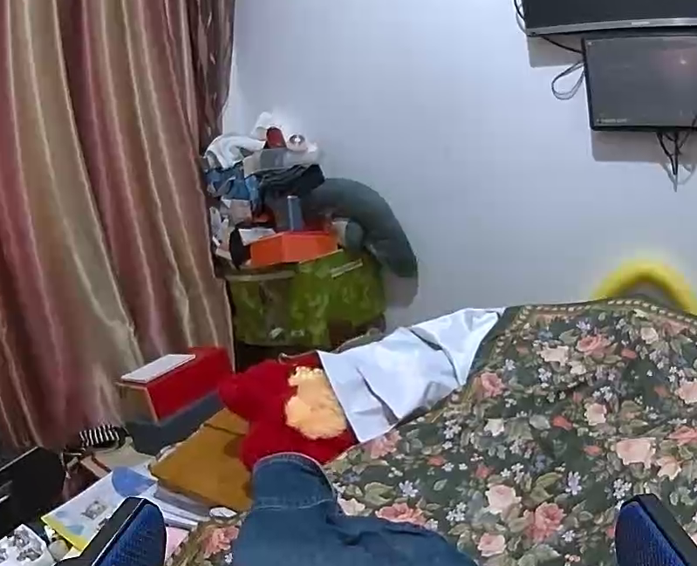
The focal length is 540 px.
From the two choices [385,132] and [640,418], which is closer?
[640,418]

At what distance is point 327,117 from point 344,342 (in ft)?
3.042

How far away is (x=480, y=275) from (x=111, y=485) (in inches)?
56.18

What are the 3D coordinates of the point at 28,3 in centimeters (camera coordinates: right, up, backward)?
(-116.6, 104.1, -149.3)

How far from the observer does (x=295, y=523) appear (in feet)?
1.636

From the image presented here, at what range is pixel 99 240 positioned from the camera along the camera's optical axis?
71.53 inches

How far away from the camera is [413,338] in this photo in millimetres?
1097

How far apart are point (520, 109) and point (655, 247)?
24.88 inches

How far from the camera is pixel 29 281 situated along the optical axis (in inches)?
61.55

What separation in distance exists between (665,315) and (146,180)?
1779 mm

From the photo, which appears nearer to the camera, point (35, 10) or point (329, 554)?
point (329, 554)

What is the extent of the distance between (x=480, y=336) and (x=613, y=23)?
1.083 meters

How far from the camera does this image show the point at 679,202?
1415mm

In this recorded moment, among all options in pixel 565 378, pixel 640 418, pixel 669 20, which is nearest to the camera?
pixel 640 418

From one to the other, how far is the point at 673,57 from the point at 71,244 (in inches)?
79.34

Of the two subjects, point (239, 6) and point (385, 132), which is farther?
point (239, 6)

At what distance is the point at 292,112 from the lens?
2.248 metres

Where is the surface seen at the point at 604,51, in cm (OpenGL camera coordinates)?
(74.1, 71.5, -136.8)

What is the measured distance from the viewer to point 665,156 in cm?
140.7

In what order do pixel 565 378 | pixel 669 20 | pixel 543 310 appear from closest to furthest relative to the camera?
pixel 565 378 → pixel 543 310 → pixel 669 20

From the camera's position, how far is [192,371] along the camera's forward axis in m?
1.311

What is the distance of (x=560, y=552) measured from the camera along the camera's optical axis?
1.643 feet

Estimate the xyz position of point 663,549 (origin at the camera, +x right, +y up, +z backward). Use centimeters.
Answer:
(6.6, -5.5, -8.8)
